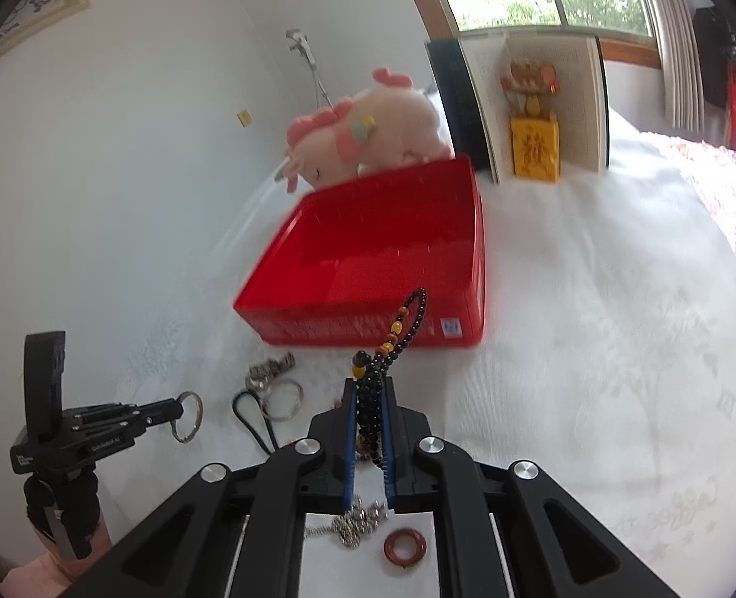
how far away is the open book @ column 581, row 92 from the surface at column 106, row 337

1447 millimetres

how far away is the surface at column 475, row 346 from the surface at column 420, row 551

168 millimetres

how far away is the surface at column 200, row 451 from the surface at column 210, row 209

1266 millimetres

